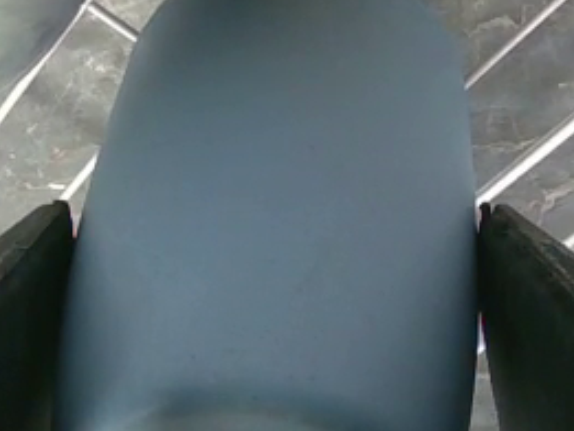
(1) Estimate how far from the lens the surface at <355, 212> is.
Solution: 12.0 cm
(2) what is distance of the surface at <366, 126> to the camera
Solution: 12.8 cm
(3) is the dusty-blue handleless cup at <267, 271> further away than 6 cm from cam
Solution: yes
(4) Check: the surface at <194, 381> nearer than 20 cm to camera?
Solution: yes
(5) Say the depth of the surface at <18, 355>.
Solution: 11.4 cm
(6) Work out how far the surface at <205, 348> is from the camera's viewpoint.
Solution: 10.8 cm
